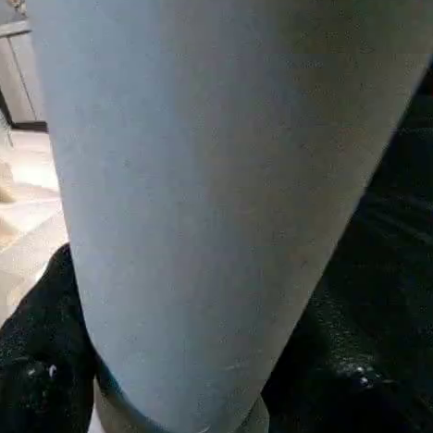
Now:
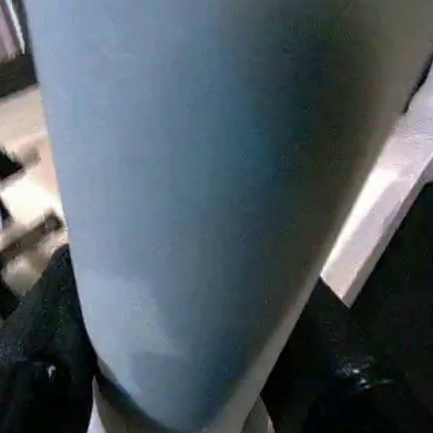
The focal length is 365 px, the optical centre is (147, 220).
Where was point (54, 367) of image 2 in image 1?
on the gripper
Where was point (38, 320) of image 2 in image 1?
on the gripper
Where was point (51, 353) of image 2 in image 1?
on the gripper
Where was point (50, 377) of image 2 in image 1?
on the gripper
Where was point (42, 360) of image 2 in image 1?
on the gripper
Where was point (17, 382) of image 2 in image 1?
on the gripper
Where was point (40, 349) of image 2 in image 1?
on the gripper
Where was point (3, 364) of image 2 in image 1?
on the gripper
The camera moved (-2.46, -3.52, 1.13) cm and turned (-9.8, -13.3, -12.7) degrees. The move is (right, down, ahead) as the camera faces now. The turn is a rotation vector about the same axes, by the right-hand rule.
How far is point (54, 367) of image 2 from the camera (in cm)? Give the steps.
In image 1: it moves with the camera, so can't triangulate
Depth by eye: about 6.9 cm
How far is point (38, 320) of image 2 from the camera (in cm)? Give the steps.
In image 1: it moves with the camera, so can't triangulate
Depth by eye: about 7.5 cm
